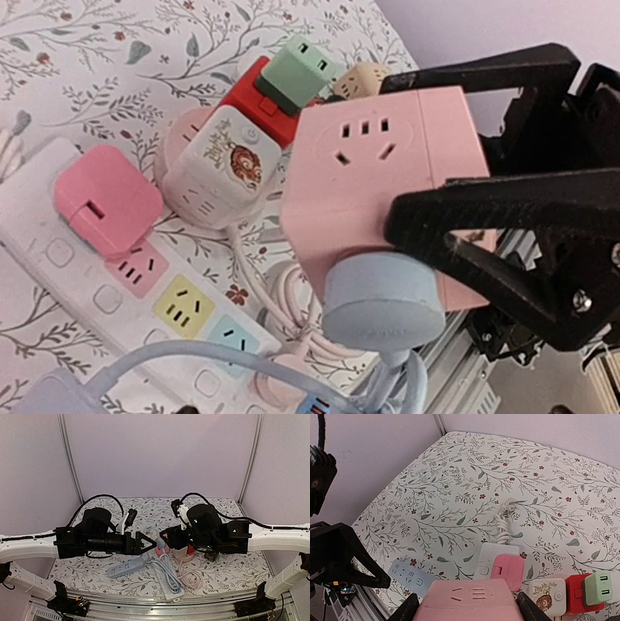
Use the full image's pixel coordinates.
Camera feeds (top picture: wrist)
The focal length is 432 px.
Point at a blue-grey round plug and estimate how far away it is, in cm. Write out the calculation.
Location: (377, 302)
Opposite edges: (323, 302), (440, 302)
Apparent size = 440 - 323 = 117 px
Physical size ≈ 3.2 cm
Distance from the camera = focal length · physical size / apparent size = 432 · 3.2 / 117 = 11.8 cm
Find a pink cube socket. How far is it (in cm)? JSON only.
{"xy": [351, 182], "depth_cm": 11.9}
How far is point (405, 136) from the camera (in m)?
0.129
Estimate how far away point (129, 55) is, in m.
0.326
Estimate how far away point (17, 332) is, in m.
0.200
